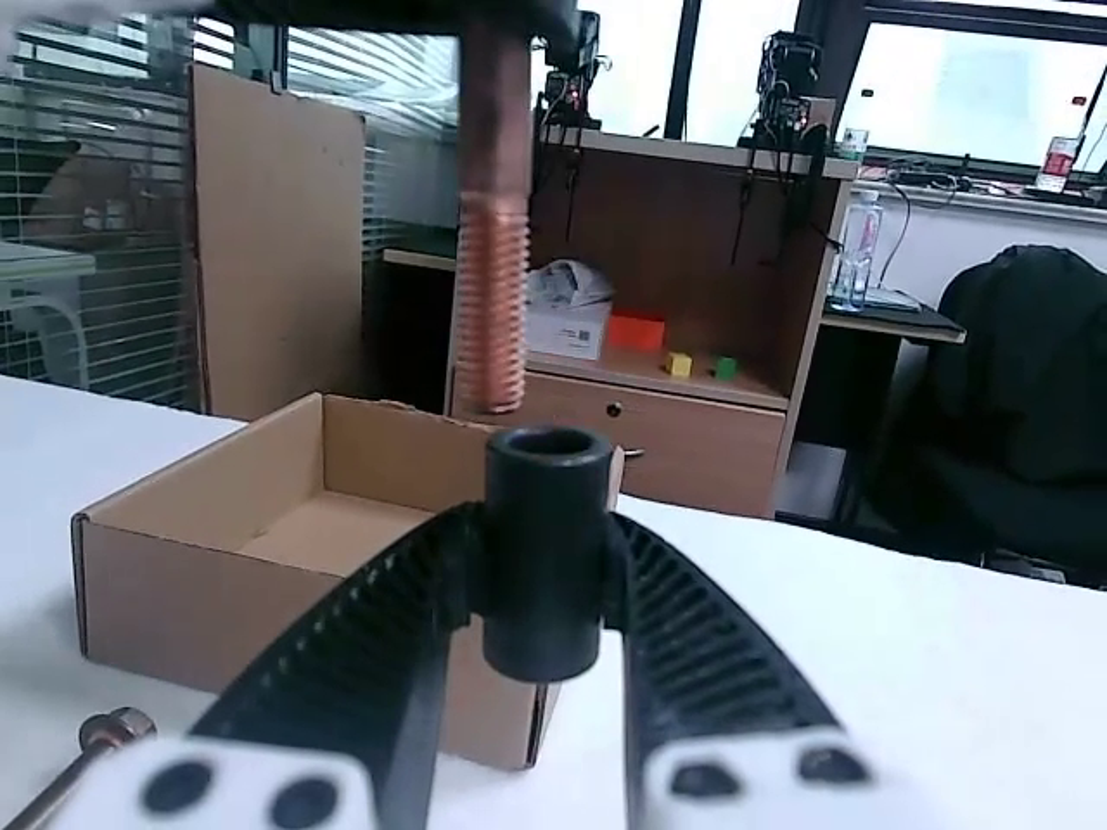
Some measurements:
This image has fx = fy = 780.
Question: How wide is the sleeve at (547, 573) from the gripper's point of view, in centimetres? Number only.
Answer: 2.0

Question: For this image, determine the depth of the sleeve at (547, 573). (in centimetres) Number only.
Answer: 12.2

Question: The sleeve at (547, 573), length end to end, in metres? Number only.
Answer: 0.042

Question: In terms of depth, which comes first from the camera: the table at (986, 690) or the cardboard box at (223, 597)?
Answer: cardboard box

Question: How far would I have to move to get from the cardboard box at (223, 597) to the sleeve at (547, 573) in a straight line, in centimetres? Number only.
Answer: 15.4

